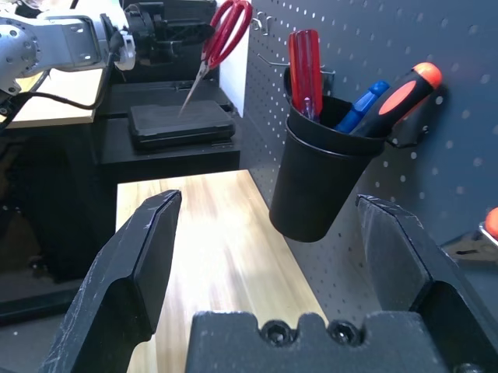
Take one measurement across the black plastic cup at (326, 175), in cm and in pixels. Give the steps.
True size ≈ 13.2 cm
Opposite edges: (314, 241), (342, 100)
Size in pixels = sqrt((342 - 314)^2 + (241 - 100)^2) = 144 px
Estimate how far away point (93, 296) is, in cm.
7.3
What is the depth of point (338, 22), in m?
0.339
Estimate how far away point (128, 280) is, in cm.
7.9
